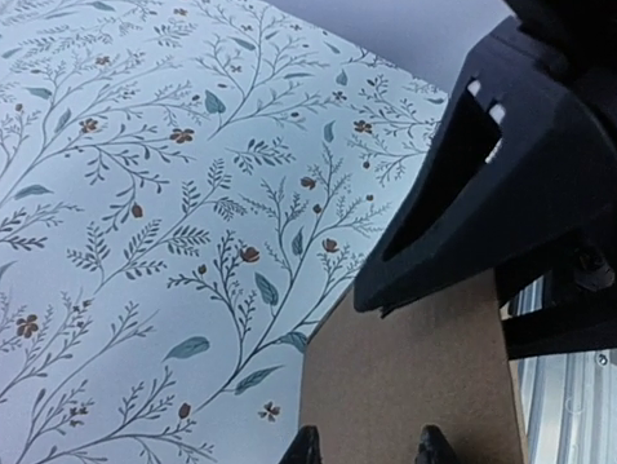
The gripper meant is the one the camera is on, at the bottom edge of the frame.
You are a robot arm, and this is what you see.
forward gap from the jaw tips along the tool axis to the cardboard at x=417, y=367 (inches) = 1.3
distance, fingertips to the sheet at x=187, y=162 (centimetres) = 26.0
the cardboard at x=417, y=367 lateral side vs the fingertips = right
